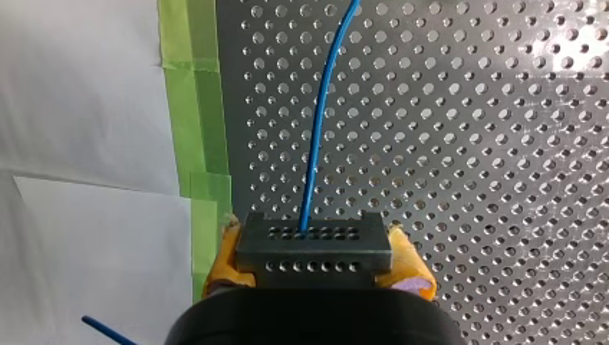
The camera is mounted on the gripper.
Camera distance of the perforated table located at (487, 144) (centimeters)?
Depth: 35.7 centimeters.
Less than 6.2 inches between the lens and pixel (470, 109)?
No
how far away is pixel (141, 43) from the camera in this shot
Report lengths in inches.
It's 14.7 inches away.
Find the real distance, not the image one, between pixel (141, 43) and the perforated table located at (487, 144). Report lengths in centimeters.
30.5 centimeters
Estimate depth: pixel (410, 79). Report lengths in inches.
I'd estimate 13.8 inches.
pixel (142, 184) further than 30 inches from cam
No
